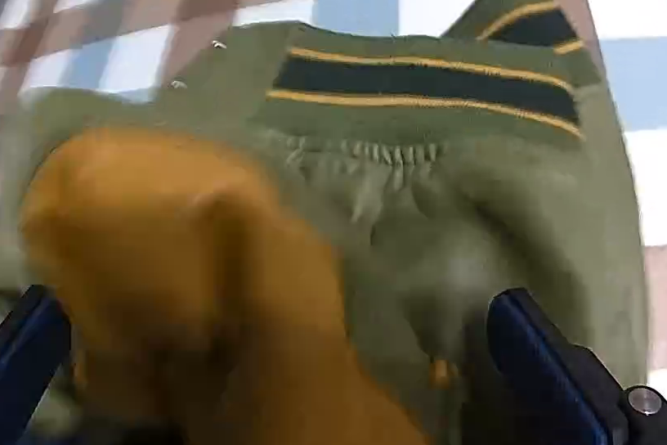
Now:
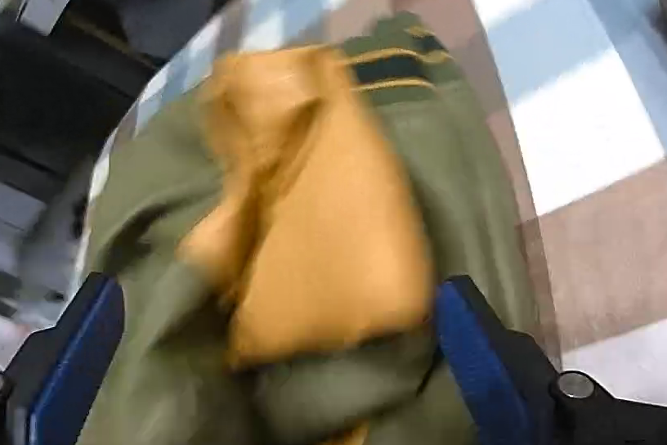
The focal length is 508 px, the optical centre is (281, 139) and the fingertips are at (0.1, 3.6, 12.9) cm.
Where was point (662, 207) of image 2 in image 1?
out of view
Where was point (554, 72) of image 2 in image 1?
[661, 121]
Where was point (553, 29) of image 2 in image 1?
[666, 78]
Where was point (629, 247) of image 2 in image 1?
out of view
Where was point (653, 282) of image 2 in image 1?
out of view
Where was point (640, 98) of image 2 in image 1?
out of view
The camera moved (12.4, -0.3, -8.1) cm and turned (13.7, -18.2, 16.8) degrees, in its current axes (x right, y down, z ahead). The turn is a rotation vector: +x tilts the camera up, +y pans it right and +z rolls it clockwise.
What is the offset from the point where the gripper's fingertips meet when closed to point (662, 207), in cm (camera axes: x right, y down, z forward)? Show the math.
In image 1: out of view, so can't triangulate
Depth by eye: about 16.2 cm
Right of the camera: about 15.5 cm
Down from the camera: about 2.7 cm
From the fingertips = (right, down, depth) - fingertips = (15.5, 2.7, 16.2) - (0.1, 3.6, 12.9) = (15.4, -0.9, 3.3) cm
Would the fingertips close on that exact spot? no
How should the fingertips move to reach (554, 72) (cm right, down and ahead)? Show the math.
In image 1: (661, 121)
Lens distortion: too large to triangulate
Depth by eye: about 23.2 cm
Right of the camera: about 14.0 cm
Down from the camera: about -3.5 cm
From the fingertips = (right, down, depth) - fingertips = (14.0, -3.5, 23.2) - (0.1, 3.6, 12.9) = (13.9, -7.1, 10.3) cm
Would the fingertips close on that exact spot? no
